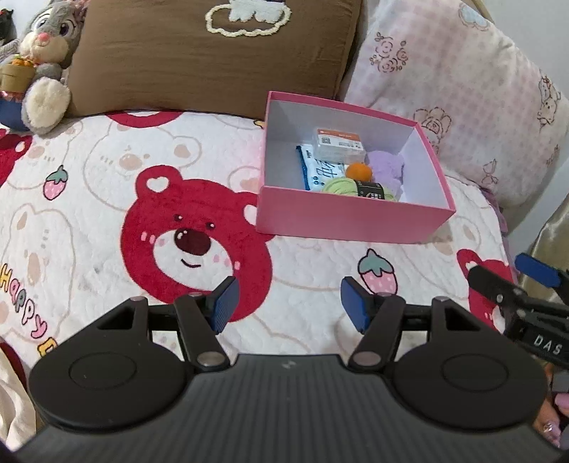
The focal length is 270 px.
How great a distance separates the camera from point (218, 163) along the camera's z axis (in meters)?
0.428

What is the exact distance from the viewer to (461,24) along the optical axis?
0.305 metres

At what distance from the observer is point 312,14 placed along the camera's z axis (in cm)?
34.9

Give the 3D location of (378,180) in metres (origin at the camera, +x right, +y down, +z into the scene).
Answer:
(0.157, -0.069, 0.437)

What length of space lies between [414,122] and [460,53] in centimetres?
18.3

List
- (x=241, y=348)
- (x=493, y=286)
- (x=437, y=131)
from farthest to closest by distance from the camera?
(x=437, y=131)
(x=241, y=348)
(x=493, y=286)

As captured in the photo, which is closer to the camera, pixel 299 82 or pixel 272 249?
pixel 272 249

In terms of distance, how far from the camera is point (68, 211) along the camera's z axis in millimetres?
321

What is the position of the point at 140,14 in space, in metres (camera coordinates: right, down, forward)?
(-0.290, -0.405, 0.344)

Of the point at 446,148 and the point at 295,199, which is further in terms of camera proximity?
the point at 446,148

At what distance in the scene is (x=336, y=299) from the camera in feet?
1.121

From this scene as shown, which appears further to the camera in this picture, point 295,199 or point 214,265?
point 214,265

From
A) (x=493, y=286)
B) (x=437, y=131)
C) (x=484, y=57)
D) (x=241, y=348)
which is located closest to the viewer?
(x=493, y=286)

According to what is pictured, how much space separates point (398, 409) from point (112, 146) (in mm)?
537

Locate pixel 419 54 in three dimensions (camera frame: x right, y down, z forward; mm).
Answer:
(239, -300, 370)

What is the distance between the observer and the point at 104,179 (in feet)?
1.203

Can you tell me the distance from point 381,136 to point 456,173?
0.237 m

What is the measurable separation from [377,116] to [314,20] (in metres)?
0.205

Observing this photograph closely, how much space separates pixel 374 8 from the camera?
0.360m

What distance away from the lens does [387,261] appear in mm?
388

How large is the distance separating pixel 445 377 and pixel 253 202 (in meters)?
0.372

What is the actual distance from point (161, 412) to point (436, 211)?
0.373 metres

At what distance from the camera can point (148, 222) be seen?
0.345 m
